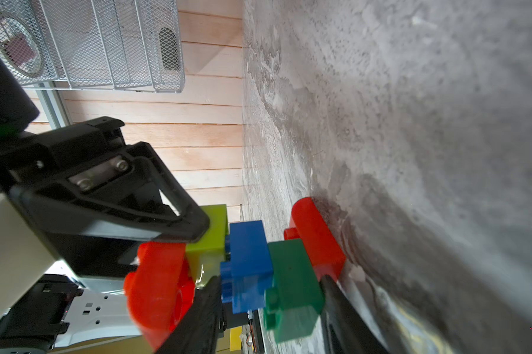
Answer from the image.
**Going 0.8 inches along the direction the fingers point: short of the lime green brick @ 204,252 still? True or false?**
false

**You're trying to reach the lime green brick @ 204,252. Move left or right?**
left

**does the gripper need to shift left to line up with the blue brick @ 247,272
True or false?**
true

